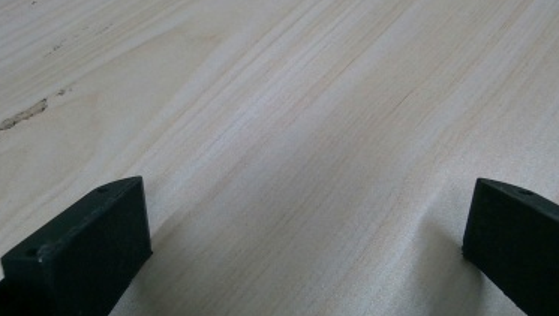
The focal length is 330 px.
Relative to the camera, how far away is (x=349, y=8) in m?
0.148

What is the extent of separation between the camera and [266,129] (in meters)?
0.117

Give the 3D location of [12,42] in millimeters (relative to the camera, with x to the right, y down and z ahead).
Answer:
(-113, -49, 137)

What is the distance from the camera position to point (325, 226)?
100 millimetres

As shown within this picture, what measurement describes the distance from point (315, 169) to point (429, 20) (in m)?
0.091

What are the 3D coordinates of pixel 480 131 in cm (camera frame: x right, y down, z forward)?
(7.2, -1.0, 11.7)

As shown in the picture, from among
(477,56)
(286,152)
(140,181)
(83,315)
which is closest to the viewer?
(83,315)

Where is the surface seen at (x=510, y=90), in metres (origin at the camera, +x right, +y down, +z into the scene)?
(0.089, -0.026, 0.126)

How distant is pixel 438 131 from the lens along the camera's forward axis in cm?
11.7

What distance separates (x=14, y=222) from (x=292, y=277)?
89 millimetres

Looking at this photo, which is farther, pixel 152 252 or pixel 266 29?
pixel 266 29

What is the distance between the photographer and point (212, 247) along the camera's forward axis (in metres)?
0.097

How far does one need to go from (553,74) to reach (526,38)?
20mm

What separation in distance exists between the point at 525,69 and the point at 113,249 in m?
0.158

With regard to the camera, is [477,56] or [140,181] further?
[477,56]

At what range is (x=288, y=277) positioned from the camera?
0.093 metres

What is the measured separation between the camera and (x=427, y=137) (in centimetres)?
11.6

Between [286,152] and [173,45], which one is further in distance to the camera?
[173,45]

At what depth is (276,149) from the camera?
0.113 meters

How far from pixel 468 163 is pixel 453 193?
0.014 m

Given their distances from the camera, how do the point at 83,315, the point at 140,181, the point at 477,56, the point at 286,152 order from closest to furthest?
the point at 83,315 < the point at 140,181 < the point at 286,152 < the point at 477,56

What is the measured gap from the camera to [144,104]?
0.122 metres
